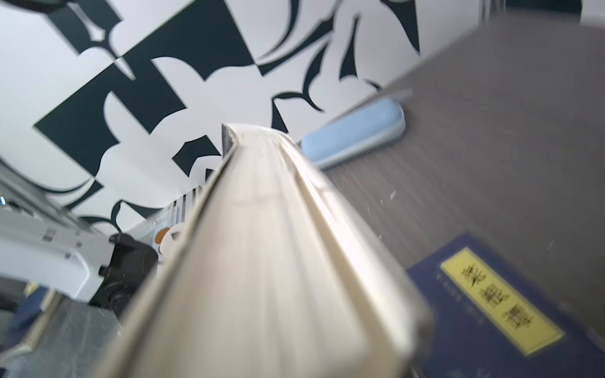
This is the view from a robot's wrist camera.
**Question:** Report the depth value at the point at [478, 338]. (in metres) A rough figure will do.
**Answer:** 0.24

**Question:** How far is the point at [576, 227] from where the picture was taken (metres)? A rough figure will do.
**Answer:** 0.29

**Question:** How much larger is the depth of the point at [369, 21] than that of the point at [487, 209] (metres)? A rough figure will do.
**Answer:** 0.24

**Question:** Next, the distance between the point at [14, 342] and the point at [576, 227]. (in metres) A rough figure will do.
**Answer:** 0.98

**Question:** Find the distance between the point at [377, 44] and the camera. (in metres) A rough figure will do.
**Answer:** 0.60

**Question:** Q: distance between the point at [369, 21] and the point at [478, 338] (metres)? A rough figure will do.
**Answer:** 0.55

